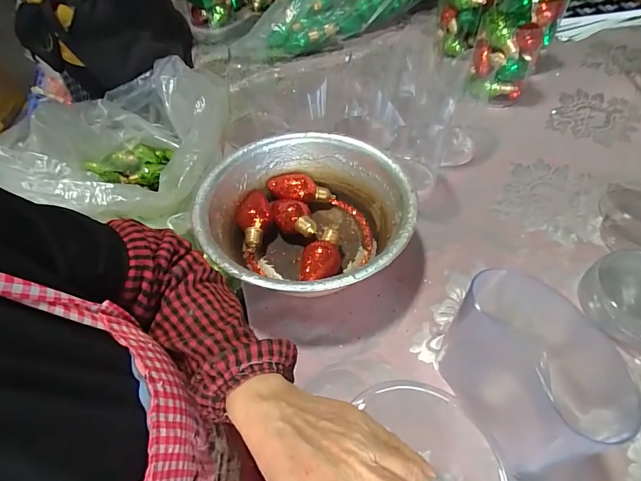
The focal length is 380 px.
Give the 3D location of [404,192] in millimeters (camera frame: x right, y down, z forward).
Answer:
(112, -64, 510)

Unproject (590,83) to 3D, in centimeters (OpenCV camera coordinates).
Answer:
(60.6, -35.3, 85.6)

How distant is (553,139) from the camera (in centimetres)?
74.5

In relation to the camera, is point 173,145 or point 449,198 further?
point 173,145

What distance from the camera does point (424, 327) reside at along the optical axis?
1.600ft

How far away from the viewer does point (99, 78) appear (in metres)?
0.978

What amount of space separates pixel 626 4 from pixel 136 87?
1390mm

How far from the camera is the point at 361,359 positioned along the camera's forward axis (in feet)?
1.519

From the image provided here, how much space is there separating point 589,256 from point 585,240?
1.32 inches

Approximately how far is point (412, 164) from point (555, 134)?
31.6 centimetres

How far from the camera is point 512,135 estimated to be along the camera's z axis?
75.2 centimetres

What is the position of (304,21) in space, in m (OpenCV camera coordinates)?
(-0.040, -0.565, 0.982)

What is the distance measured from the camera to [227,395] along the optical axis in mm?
276

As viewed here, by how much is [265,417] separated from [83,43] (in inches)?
41.21

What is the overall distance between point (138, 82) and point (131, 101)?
0.180ft

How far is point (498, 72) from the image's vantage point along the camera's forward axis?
76.7 centimetres

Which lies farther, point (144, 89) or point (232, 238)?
point (144, 89)

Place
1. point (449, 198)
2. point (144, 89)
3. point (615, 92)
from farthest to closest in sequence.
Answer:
point (144, 89)
point (615, 92)
point (449, 198)

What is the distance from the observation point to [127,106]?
100.1 cm

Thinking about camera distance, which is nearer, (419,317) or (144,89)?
(419,317)

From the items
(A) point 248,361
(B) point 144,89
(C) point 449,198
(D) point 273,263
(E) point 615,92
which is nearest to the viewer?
(A) point 248,361

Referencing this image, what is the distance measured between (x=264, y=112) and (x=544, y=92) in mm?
617

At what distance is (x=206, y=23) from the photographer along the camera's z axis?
1.113m
